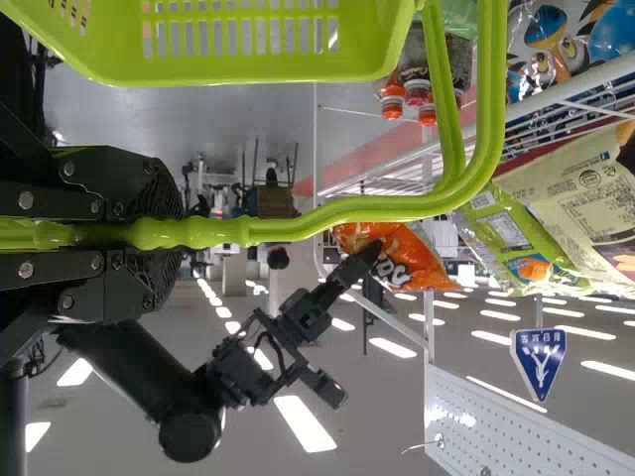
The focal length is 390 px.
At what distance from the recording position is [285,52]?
300mm

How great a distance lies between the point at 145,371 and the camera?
45.5 centimetres

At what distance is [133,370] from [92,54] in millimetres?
344

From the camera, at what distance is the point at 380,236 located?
1.763 feet

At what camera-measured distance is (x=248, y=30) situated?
28.9cm

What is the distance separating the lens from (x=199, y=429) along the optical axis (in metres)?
0.44

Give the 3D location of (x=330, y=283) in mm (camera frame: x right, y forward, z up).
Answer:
(19, 520, -65)

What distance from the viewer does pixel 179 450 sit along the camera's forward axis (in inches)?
17.18

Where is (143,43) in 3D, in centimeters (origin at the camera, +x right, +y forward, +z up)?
(-12.9, 28.8, 14.3)

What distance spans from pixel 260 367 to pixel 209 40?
1.217ft

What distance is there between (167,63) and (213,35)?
42 mm

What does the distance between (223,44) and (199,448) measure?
1.382ft

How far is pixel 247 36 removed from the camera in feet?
0.95

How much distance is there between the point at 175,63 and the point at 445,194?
246 millimetres

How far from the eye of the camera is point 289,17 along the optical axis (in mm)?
290

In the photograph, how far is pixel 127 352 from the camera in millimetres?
453

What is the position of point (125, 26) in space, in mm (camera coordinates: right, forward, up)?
(-138, 278, 150)
